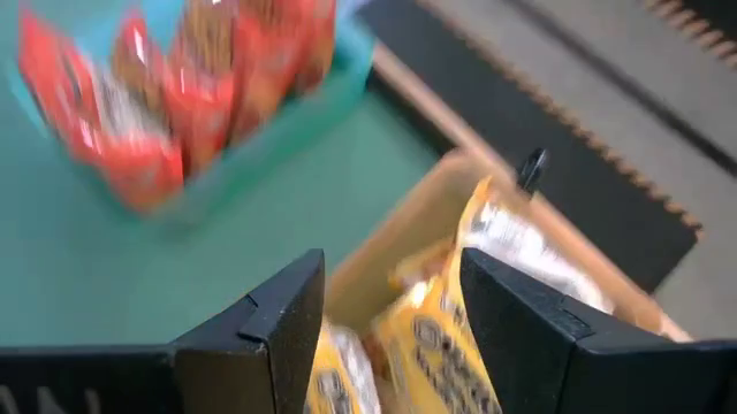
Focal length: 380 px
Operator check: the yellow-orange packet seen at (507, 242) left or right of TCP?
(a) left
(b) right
(b)
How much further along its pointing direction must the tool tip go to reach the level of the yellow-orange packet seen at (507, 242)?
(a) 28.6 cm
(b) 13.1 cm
(b)
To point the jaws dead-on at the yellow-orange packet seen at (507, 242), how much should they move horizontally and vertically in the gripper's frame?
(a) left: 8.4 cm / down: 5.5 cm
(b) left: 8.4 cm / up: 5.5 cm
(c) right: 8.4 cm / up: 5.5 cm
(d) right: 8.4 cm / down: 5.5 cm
(d)
